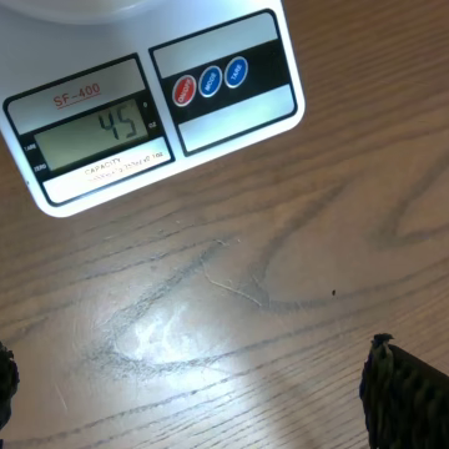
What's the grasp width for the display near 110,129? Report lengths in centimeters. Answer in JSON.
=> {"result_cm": 2}
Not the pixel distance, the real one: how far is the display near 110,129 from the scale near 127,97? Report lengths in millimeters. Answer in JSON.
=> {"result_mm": 17}
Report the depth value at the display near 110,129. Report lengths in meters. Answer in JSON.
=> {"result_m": 0.20}
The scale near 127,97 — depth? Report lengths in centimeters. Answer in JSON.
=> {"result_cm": 20}
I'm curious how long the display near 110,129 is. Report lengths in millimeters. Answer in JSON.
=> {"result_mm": 50}
